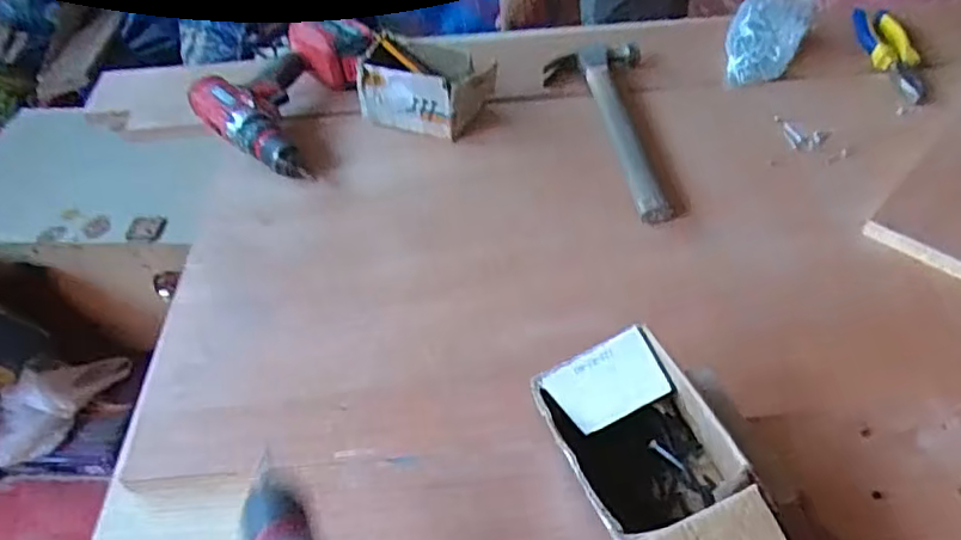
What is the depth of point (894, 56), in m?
0.858
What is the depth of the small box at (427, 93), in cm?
82.0
